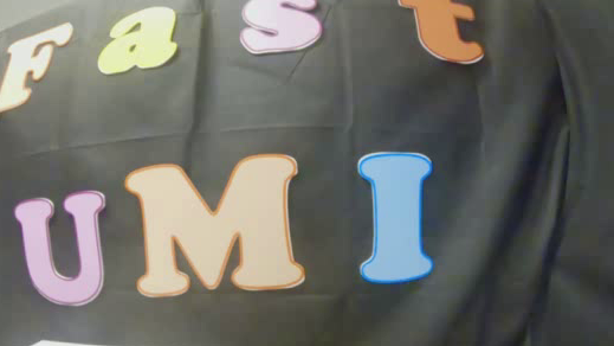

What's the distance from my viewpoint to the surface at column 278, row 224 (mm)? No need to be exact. 764 millimetres
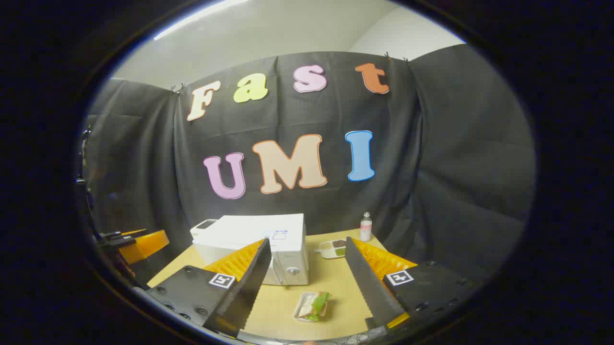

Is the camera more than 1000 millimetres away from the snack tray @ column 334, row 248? No
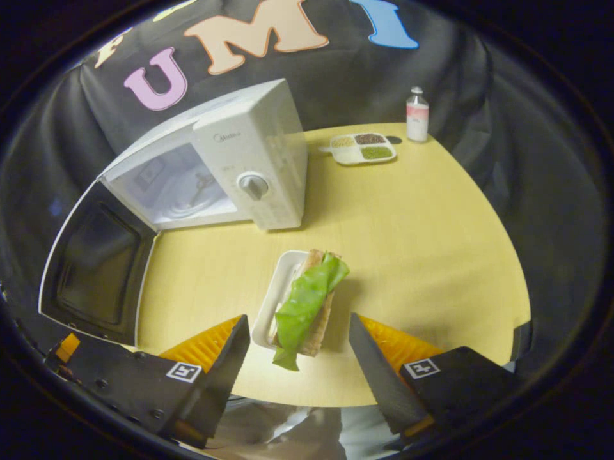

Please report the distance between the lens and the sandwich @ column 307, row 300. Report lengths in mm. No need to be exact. 160 millimetres
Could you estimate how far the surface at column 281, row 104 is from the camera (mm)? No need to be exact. 290 millimetres
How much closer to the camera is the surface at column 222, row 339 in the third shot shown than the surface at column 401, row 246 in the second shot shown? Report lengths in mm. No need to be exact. 748 millimetres
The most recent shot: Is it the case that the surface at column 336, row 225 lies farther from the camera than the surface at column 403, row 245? Yes
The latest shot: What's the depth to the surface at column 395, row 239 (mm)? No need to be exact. 319 millimetres
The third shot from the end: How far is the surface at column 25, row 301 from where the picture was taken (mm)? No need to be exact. 721 millimetres
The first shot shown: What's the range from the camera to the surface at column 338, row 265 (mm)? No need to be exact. 758 millimetres
